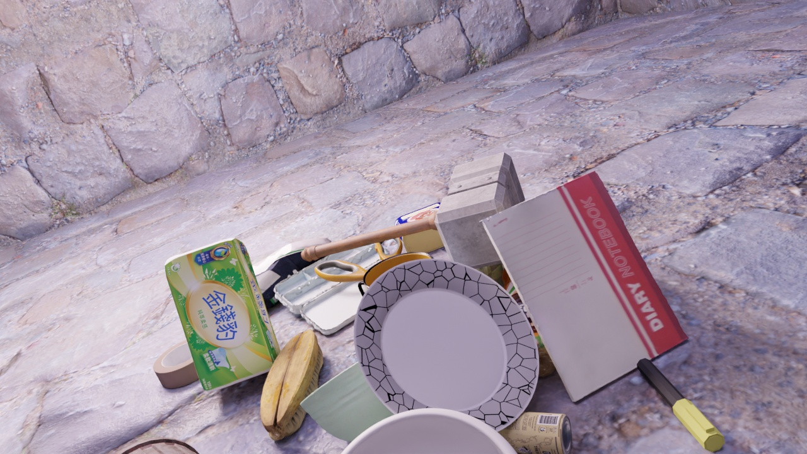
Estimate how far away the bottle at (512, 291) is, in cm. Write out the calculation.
Opposite edges: (506, 269), (547, 376)
Real span ≈ 13.5 cm
Apparent span = √((547 - 506)² + (376 - 269)²) = 115 px
Focal length ≈ 580 px
Depth = focal length · real span / apparent span = 580 · 13.5 / 115 = 68.1 cm
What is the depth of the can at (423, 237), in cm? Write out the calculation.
Opposite edges: (395, 221), (439, 206)
Real span ≈ 8.8 cm
Apparent span = √((439 - 395)² + (221 - 206)²) = 46 px
Depth = focal length · real span / apparent span = 580 · 8.8 / 46 = 111.0 cm
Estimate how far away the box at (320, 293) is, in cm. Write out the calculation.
Opposite edges: (278, 300), (374, 244)
Real span ≈ 18.7 cm
Apparent span = √((374 - 278)² + (300 - 244)²) = 111 px
Depth = focal length · real span / apparent span = 580 · 18.7 / 111 = 97.7 cm
